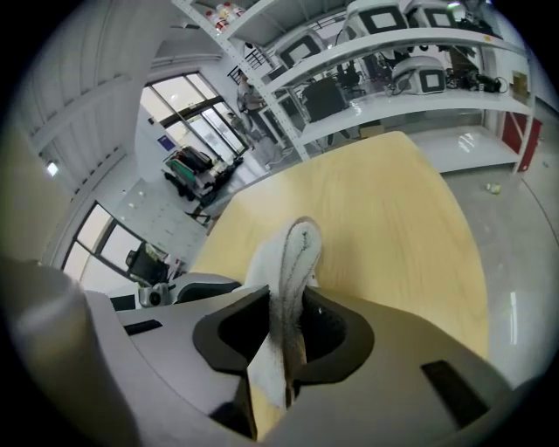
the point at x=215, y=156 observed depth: 155.3 inches
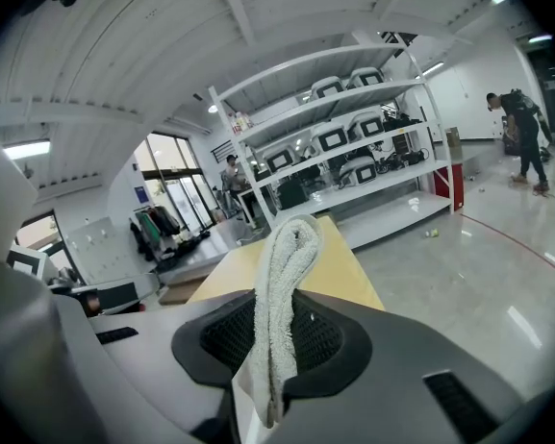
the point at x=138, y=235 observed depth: 96.3 inches
